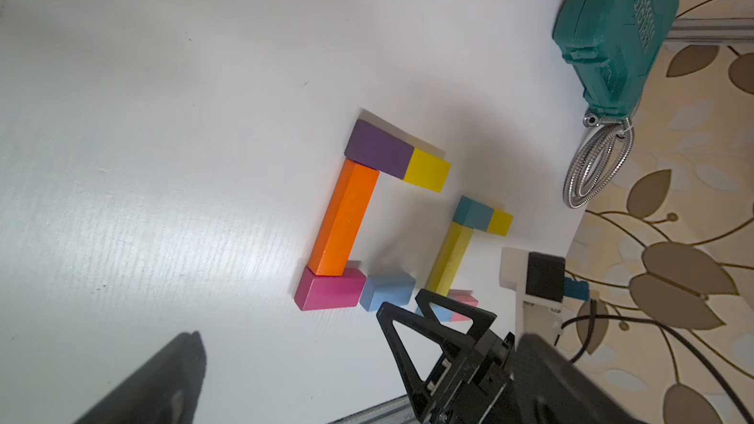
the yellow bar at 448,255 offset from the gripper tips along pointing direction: 22.8 centimeters
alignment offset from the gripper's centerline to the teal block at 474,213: Right 13.3 centimeters and down 12.4 centimeters
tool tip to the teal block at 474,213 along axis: 24.9 centimeters
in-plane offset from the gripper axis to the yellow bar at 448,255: Right 10.2 centimeters and down 16.4 centimeters
